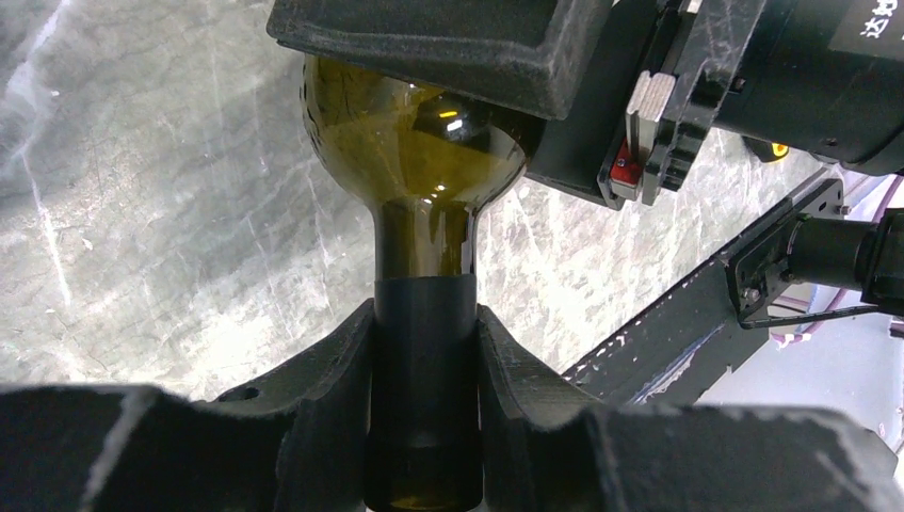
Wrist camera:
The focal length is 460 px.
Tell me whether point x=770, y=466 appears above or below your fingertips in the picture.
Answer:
below
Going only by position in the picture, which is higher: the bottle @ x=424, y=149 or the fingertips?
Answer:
the bottle @ x=424, y=149
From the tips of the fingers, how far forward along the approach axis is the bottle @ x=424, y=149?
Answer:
0.012 m
